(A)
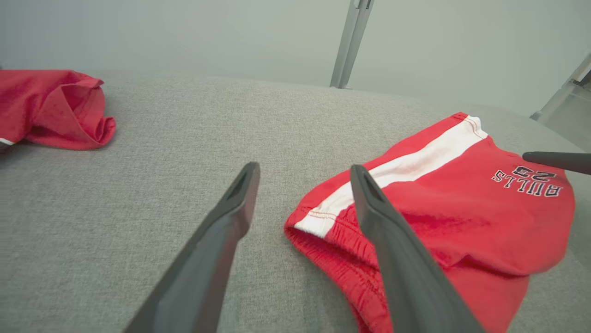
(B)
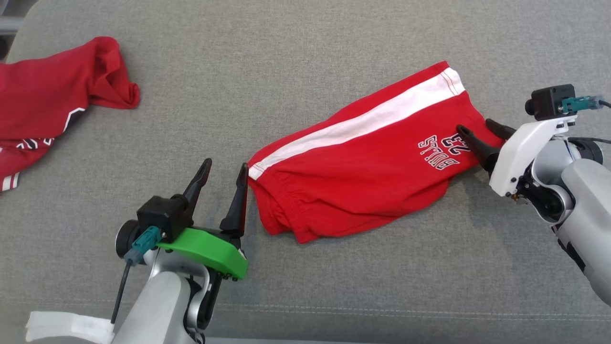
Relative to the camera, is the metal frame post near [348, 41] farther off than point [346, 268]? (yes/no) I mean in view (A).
yes

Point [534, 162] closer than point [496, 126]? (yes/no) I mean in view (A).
yes

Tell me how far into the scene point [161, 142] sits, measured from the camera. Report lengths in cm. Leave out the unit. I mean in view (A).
21.7

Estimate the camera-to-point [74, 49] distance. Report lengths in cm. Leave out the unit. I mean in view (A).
54.2

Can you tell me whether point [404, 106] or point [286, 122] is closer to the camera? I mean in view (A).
point [286, 122]

